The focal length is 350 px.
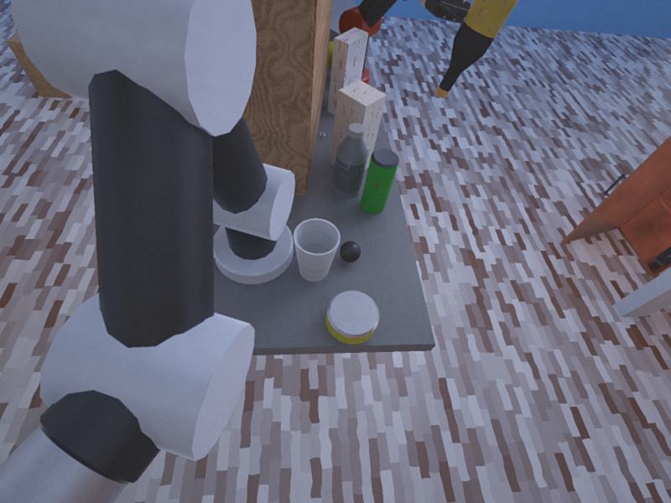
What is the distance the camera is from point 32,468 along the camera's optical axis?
0.713 feet

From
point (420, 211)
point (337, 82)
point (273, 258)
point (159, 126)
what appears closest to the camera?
point (159, 126)

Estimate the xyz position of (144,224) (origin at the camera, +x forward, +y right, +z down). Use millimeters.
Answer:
(239, -130, -19)

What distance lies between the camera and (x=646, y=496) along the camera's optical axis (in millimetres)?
1248

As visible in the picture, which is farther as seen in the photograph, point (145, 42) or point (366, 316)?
point (366, 316)

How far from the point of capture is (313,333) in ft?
1.878

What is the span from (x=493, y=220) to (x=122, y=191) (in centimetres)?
203.0

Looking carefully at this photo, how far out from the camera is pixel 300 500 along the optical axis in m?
1.139

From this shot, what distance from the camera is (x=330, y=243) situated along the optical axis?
0.606m

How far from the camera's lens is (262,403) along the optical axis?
1.296 m

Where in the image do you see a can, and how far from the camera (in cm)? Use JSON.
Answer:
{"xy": [352, 317], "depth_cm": 55.8}

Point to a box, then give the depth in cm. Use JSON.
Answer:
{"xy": [346, 62], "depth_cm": 81.5}

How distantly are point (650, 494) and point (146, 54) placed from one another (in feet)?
6.225

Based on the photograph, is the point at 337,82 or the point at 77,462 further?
the point at 337,82

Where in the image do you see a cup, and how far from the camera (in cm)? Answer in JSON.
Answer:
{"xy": [316, 242], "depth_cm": 62.5}

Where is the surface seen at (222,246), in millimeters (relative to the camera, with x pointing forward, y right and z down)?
(611, -196, -8)

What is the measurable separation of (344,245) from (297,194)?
18.3 cm

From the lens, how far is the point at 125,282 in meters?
0.243

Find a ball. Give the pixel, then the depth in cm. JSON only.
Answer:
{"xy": [350, 251], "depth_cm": 63.2}

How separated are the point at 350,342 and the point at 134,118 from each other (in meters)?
0.430

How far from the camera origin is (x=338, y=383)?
1.366m
